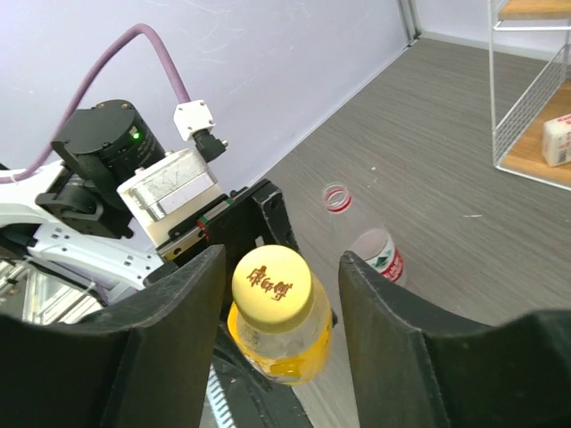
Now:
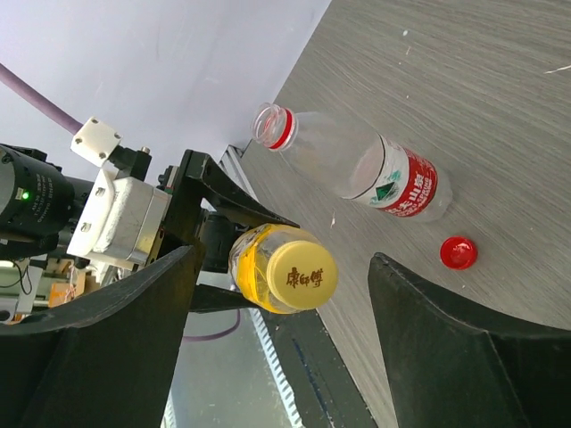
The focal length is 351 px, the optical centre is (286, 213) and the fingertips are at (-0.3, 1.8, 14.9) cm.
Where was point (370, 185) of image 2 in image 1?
[376, 254]
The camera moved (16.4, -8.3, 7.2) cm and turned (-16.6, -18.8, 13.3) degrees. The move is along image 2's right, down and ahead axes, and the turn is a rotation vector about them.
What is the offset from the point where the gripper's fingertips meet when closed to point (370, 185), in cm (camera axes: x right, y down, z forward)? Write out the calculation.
Match in image 1: (376, 254)
Lens distortion: small
Without the rotation = (376, 254) rotated by (16.6, 18.8, -13.3) degrees = (514, 109)
Shift in x = 514 − 370 = 144 px
Pixels from centre = 514 − 286 = 228 px
Depth = (focal length × move right − pixels from centre × move ahead) ÷ shift = (351 × 16.4 − 228 × 7.2) ÷ 144 = (5756.4 − 1641.6) ÷ 144 = 4114.8 ÷ 144 = 28.6 cm
Right of the camera = (x − centre x) × depth ÷ focal length = (370 − 286) × 28.6 ÷ 351 = 6.8 cm
Down from the camera = (y − centre y) × depth ÷ focal length = (185 − 213) × 28.6 ÷ 351 = -2.3 cm
Offset = (right, down, depth) − fingertips = (6.8, -2.3, 28.6) − (-0.3, 1.8, 14.9) = (7.1, -4.1, 13.7) cm
Is that point where the fingertips would close? no
